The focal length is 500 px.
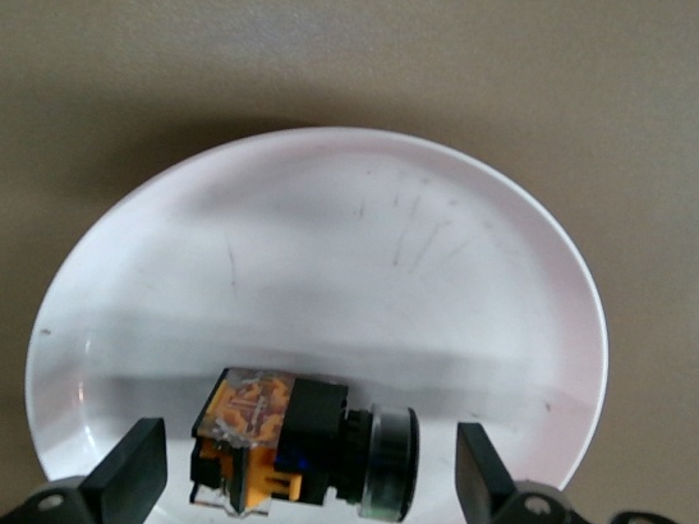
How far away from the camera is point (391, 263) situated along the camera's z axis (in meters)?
0.16

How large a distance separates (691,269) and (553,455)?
8.5 centimetres

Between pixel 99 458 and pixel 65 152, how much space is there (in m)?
0.10

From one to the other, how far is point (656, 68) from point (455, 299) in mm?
95

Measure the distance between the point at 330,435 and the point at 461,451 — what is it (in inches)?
1.50

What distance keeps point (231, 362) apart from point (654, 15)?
172mm

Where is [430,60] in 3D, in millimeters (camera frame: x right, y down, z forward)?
(23, -59, 143)

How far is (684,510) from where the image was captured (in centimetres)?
22.3

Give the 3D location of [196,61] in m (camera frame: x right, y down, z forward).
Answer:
(-0.043, -0.056, 0.137)

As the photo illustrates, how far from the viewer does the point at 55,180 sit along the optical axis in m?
0.14

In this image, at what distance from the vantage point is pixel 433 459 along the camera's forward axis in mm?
194

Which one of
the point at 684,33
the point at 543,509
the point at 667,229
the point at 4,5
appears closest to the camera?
the point at 543,509

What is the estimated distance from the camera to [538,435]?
18.8 centimetres

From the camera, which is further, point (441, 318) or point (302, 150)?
point (441, 318)

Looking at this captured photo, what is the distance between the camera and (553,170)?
0.522 ft

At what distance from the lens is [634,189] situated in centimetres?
16.4

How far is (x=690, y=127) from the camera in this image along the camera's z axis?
0.519ft

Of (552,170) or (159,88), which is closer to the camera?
(159,88)

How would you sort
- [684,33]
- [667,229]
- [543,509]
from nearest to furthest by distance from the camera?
1. [543,509]
2. [684,33]
3. [667,229]

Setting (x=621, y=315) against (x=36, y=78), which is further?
(x=621, y=315)

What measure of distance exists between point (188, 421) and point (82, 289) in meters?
0.06

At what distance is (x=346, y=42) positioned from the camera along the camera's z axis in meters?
0.14

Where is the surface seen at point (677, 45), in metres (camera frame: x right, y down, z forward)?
(0.100, -0.066, 0.148)
